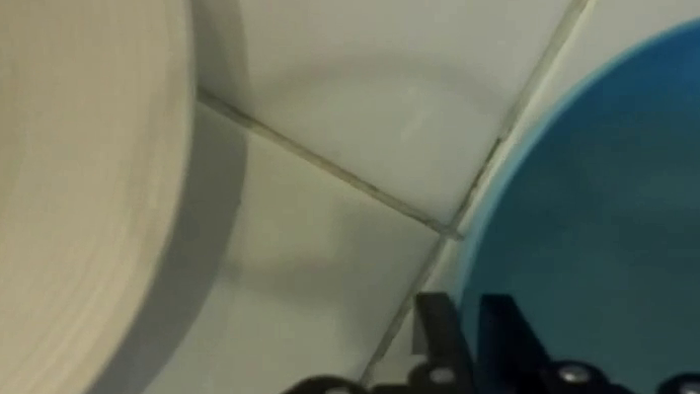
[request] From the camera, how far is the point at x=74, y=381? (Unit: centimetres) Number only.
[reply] 15.9
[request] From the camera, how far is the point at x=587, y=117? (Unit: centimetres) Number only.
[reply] 20.0
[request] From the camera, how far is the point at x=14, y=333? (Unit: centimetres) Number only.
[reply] 16.1
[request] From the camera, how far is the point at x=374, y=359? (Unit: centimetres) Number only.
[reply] 21.1
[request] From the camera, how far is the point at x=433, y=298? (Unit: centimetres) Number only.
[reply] 16.3
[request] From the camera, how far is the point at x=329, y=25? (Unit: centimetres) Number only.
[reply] 18.9
